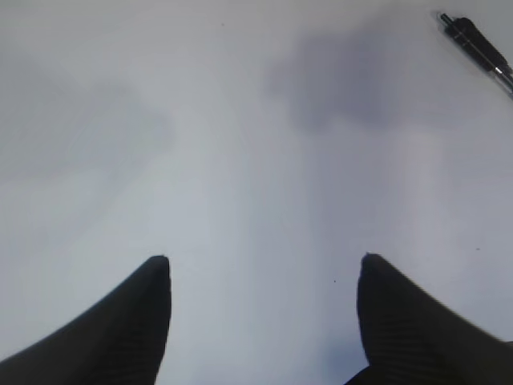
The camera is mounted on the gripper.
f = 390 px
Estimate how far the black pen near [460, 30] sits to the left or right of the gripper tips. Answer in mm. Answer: right by 135 millimeters
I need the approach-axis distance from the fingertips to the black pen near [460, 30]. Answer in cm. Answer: about 18.9 centimeters
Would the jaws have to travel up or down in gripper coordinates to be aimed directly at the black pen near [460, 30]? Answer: up
